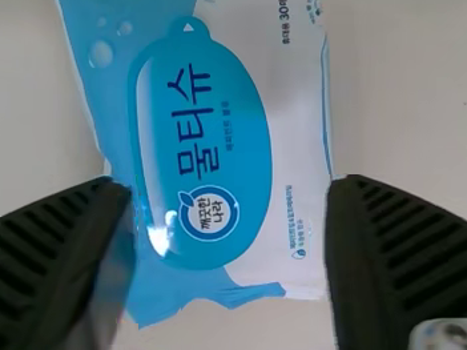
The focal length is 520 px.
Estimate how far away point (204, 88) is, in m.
0.155
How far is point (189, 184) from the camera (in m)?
0.162
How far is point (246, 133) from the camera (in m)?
0.158
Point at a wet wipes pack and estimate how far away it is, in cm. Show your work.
Location: (196, 32)
Edge pixels: (94, 126), (327, 89)
Size in pixels = √((327 - 94)² + (126 - 89)²) = 236 px
Real size ≈ 7.4 cm
Distance = focal length · real size / size in pixels = 520 · 7.4 / 236 = 16.3 cm
